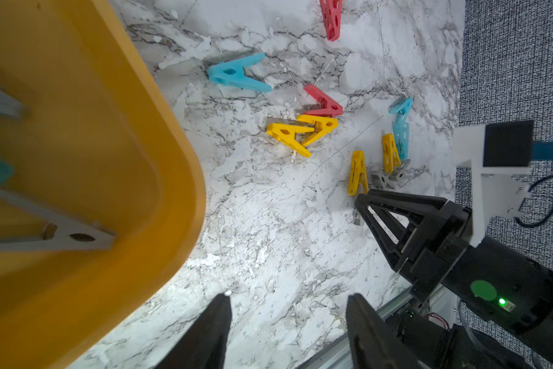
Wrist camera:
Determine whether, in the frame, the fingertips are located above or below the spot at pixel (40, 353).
above
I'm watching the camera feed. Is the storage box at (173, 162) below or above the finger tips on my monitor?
above
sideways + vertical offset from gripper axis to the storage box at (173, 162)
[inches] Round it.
2 left / 2 up
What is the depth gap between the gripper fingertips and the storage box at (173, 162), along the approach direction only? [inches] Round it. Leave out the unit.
2
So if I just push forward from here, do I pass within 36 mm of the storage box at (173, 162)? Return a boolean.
false
